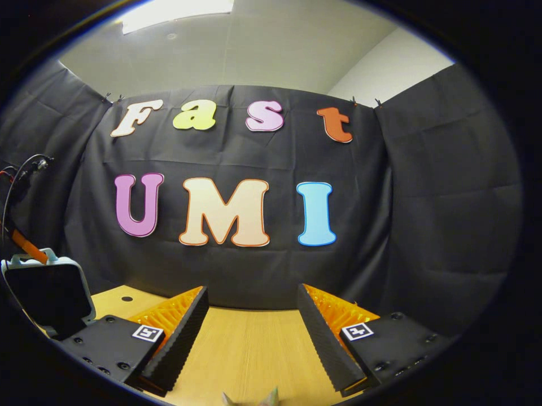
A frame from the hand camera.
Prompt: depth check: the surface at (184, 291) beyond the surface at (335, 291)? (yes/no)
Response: No

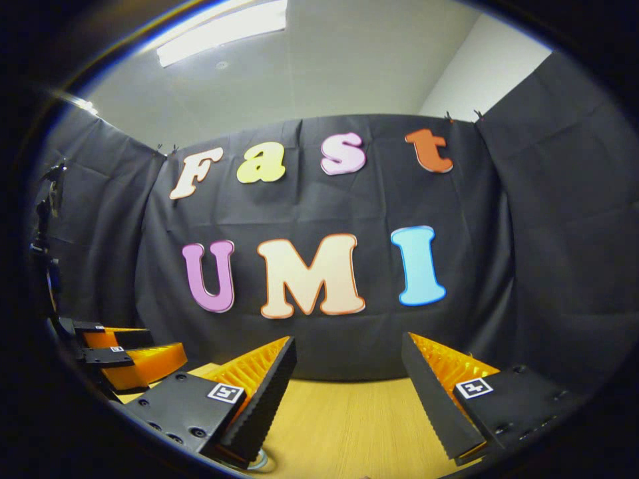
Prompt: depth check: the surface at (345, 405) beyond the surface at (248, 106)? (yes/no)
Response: No

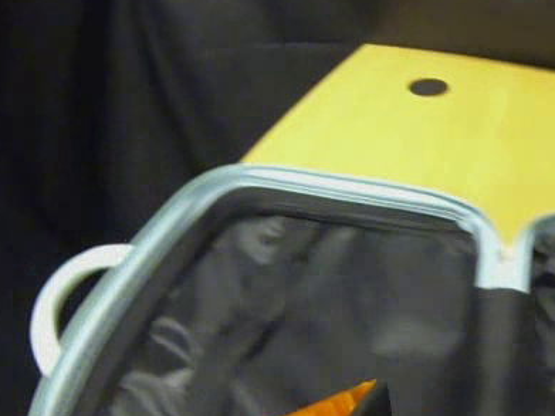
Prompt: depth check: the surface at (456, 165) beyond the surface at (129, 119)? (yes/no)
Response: No

